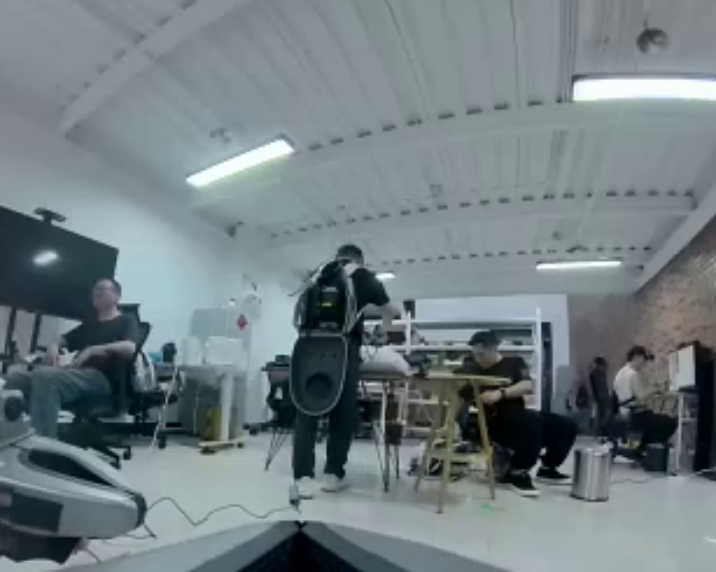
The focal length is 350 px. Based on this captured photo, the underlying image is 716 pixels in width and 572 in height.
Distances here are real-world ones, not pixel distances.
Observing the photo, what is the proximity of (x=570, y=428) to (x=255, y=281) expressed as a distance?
13.909 feet

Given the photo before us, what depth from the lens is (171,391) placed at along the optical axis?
2754mm

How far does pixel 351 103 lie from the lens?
2.953 m

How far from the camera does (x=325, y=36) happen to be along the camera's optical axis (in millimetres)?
2320

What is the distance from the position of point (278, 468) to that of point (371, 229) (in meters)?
3.316

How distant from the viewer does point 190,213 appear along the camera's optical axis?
4197 millimetres

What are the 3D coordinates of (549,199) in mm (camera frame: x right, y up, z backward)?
(2239, 1059, -4036)

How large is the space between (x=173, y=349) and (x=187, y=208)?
6.344 ft

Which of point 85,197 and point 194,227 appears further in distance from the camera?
point 194,227

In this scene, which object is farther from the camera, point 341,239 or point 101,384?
point 341,239

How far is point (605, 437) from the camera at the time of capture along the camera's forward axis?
128.39 inches

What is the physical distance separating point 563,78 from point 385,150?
5.157 ft

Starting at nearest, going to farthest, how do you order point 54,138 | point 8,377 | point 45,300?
point 8,377
point 45,300
point 54,138

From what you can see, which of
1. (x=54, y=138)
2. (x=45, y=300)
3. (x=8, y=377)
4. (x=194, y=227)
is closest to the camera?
(x=8, y=377)

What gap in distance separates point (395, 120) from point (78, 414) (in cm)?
333.3

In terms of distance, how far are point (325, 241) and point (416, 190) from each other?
1.514 meters

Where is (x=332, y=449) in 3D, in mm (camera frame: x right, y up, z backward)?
(-134, -942, -1893)

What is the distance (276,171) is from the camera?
11.948ft

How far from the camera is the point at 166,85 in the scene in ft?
8.435

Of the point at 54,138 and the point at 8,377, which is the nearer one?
the point at 8,377

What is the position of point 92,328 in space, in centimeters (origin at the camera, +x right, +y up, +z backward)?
(-180.8, -22.2, -199.9)

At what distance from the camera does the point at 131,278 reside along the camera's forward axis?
3.301 metres

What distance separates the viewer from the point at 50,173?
2.545m
